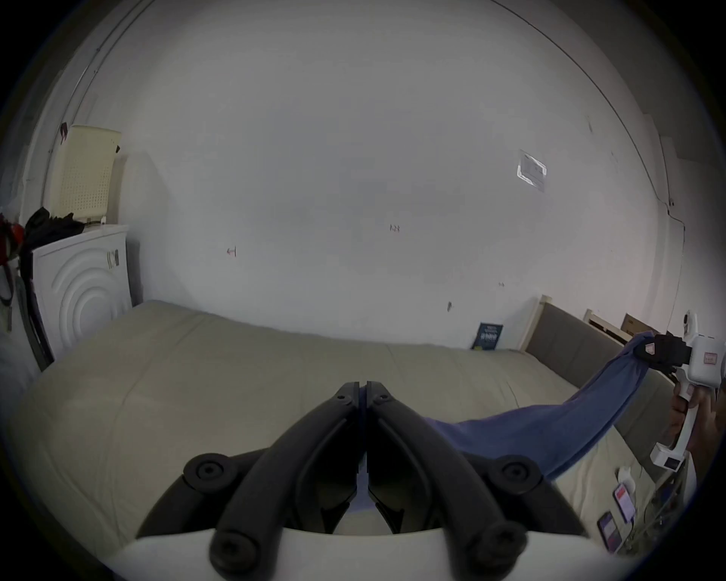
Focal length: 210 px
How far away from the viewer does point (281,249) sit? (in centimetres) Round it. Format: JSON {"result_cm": 80}
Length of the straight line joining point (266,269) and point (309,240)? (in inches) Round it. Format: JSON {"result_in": 9}
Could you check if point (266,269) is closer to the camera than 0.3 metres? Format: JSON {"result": false}
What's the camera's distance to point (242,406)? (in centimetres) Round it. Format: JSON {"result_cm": 41}
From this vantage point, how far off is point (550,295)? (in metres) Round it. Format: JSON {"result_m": 1.00}
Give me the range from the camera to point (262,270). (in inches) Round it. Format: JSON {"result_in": 32}
